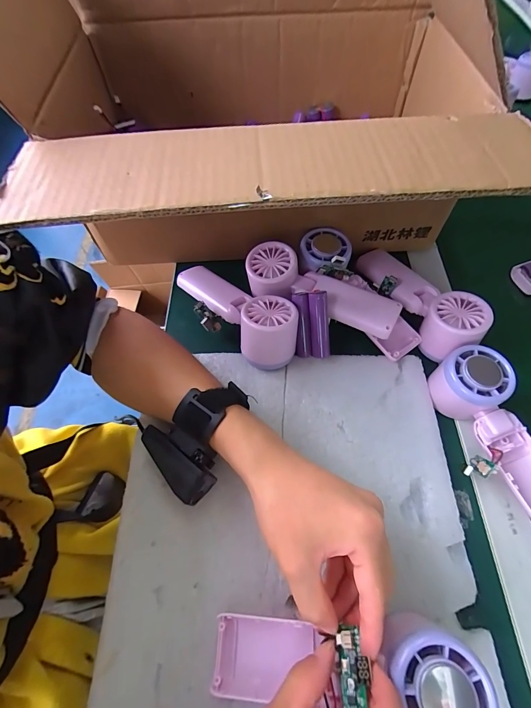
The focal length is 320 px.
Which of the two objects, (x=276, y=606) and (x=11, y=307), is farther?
(x=276, y=606)

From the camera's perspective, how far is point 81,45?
14.52 inches

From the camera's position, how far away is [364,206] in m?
0.339

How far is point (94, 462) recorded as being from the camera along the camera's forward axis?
415 mm

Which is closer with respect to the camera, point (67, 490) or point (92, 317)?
point (92, 317)

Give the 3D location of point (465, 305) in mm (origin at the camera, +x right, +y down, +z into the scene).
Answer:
(194, -47, 315)

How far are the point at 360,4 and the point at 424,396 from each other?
461 mm

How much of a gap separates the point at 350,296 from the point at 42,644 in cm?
45.2

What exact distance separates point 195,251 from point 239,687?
1.276 ft

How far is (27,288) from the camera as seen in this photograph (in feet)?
0.726

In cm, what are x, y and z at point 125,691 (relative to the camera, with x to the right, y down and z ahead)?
(-9.6, 23.0, 22.0)

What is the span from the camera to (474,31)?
0.383m

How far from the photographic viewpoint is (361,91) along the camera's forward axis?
18.24 inches

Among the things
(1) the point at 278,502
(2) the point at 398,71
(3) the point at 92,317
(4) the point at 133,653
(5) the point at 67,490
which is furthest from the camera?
(2) the point at 398,71

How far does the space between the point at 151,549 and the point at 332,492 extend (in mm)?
160

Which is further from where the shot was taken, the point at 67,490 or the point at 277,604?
the point at 67,490

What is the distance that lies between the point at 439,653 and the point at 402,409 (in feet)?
0.573

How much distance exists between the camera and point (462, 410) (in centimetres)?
30.0

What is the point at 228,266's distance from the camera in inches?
16.67

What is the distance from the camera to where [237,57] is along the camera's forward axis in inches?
15.59

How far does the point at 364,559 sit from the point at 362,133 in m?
0.318

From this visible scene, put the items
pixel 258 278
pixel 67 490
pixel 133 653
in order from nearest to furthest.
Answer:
pixel 133 653, pixel 258 278, pixel 67 490

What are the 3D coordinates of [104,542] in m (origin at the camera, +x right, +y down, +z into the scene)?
(-0.175, 0.205, 0.353)
